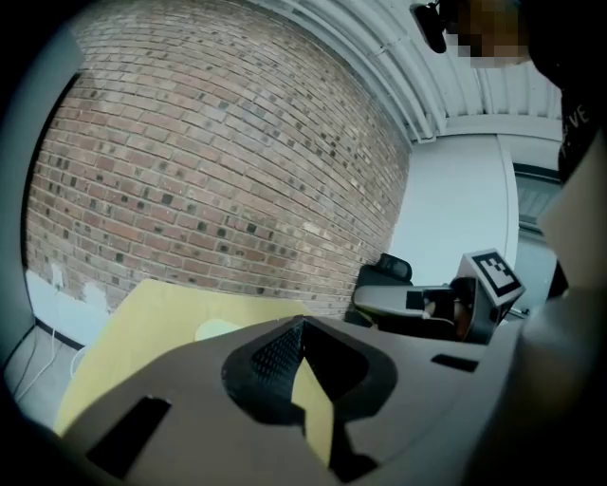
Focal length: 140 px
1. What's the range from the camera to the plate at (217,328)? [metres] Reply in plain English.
From the lens, the plate at (217,328) is about 0.293 metres away.
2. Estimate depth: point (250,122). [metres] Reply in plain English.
In camera coordinates, point (250,122) has a depth of 0.541 metres.
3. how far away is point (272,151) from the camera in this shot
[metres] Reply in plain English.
In camera coordinates, point (272,151) has a depth of 0.628 metres.
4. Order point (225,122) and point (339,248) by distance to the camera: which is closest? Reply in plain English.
In this photo, of point (225,122) and point (339,248), the one closer to the camera is point (225,122).
